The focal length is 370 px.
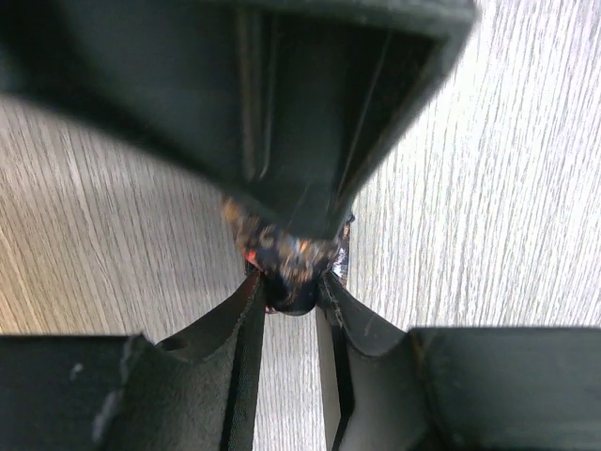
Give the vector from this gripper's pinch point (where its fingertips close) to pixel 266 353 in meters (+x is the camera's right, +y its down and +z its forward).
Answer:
(-0.013, 0.041, 0.023)

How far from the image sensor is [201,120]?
74mm

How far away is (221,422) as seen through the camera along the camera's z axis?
0.063 metres

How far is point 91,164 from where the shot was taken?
0.136m

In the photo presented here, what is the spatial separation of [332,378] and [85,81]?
77 mm

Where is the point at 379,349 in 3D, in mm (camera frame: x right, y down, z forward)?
(15, 23, 68)

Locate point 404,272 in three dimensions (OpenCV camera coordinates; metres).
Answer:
(0.044, 0.020, 0.159)

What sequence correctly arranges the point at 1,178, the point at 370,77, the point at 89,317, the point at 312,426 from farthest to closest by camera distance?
the point at 312,426 → the point at 89,317 → the point at 1,178 → the point at 370,77

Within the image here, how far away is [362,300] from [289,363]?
1.86 inches

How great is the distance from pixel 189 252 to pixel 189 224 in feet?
0.041

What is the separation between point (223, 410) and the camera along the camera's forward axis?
0.061 metres

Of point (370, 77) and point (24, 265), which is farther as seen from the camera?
point (24, 265)

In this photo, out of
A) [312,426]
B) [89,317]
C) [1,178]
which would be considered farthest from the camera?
[312,426]

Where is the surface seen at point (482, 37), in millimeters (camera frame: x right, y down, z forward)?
(62, -66, 126)

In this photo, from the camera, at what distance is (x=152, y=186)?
0.140 metres

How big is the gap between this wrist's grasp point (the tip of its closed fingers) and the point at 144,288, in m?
0.065

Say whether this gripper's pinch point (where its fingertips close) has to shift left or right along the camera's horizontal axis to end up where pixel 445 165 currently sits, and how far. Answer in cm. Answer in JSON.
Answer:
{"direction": "right", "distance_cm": 5.9}

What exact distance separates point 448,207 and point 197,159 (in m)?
0.106

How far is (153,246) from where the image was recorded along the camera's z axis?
15.0cm

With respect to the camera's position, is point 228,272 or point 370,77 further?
point 228,272

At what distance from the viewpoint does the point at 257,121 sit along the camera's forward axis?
7.3 centimetres

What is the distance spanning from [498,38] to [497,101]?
0.069ft

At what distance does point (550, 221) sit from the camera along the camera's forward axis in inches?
6.02

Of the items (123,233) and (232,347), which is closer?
(232,347)

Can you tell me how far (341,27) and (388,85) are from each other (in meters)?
0.012

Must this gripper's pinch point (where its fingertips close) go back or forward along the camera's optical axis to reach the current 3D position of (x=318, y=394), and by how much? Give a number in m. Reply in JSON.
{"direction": "forward", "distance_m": 0.033}

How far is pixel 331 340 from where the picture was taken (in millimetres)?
85
